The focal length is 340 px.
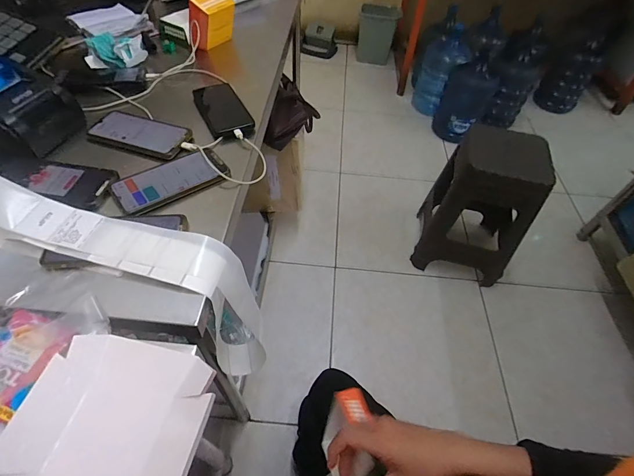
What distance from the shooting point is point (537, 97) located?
235.8cm

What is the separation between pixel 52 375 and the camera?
1.164ft

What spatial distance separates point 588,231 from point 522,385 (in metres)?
0.76

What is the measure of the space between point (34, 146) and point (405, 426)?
26.94 inches

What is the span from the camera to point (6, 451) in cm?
31.5

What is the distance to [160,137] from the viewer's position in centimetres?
60.1

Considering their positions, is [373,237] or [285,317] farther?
[373,237]

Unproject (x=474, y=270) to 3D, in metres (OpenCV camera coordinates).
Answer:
(0.631, 0.131, 1.373)

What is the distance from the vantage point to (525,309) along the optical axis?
1321mm

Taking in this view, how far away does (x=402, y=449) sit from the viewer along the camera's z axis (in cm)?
36.5

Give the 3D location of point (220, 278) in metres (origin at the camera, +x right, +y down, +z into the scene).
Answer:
(-0.130, 0.054, 0.463)

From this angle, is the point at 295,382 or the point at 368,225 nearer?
the point at 295,382

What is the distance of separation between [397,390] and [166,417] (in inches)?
37.27

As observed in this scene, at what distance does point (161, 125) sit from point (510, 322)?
51.90 inches

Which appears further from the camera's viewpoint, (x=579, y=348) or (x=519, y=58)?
(x=519, y=58)

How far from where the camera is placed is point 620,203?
1255mm

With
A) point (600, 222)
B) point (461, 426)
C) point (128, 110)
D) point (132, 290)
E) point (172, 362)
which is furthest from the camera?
point (600, 222)

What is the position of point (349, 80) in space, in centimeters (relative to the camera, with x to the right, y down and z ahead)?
(24.2, -118.0, 257.9)

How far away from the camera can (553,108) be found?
226.0 cm

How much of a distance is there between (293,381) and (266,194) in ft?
2.26

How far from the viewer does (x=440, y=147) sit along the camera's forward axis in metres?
2.14

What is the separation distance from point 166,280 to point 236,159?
0.27m

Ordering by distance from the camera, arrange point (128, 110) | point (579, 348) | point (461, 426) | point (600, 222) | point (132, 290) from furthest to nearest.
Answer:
point (600, 222), point (579, 348), point (461, 426), point (128, 110), point (132, 290)
